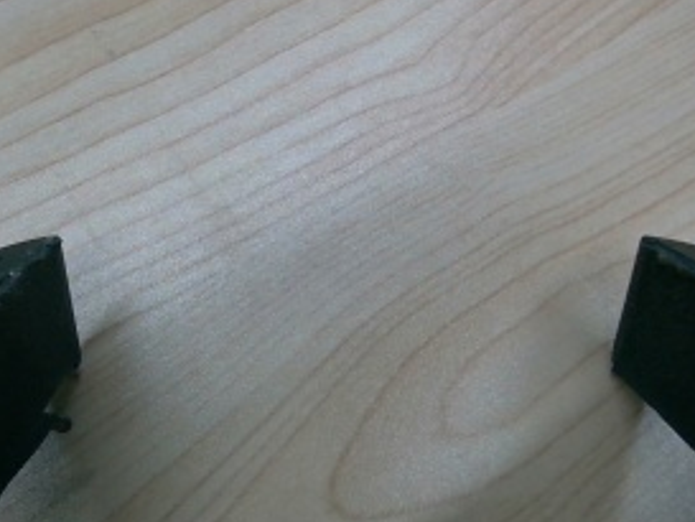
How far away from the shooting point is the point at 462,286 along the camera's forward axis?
10.2cm

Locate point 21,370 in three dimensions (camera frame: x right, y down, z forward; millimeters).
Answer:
(-42, 14, 68)

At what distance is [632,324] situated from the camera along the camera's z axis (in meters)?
0.084

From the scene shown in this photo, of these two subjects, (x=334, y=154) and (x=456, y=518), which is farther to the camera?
(x=334, y=154)

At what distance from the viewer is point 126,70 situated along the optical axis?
0.116 metres

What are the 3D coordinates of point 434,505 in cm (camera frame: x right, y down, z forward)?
(1.3, 3.8, 8.6)

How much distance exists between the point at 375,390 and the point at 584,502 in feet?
0.120

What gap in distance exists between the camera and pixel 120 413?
0.088 m

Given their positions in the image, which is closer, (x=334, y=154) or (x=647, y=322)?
(x=647, y=322)

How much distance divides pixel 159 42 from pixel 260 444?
3.48 inches

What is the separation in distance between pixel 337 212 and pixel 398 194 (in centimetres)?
1.3

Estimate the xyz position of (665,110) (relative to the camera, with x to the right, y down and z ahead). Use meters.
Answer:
(0.067, -0.032, 0.122)

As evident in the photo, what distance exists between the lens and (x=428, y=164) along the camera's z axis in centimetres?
11.2

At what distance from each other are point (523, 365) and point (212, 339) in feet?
0.176

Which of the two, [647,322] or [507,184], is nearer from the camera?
[647,322]

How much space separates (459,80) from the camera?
0.397 feet

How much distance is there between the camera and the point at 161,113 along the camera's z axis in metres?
0.112

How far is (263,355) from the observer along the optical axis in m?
0.094

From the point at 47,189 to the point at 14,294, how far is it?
4.3 cm

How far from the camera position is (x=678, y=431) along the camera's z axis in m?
0.078
